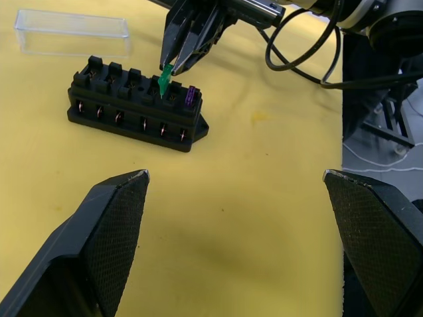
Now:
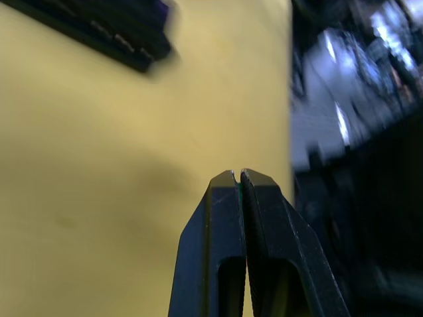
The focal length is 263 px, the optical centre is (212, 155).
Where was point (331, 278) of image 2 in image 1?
on the gripper
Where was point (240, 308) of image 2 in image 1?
on the gripper
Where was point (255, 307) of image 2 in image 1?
on the gripper
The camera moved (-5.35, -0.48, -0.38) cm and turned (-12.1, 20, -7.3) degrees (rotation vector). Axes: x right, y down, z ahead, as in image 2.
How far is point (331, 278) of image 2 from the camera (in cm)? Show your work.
In image 1: it moves with the camera, so can't triangulate
Estimated depth ≈ 5.7 cm
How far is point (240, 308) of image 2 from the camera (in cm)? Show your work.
In image 1: it moves with the camera, so can't triangulate
Estimated depth ≈ 6.3 cm
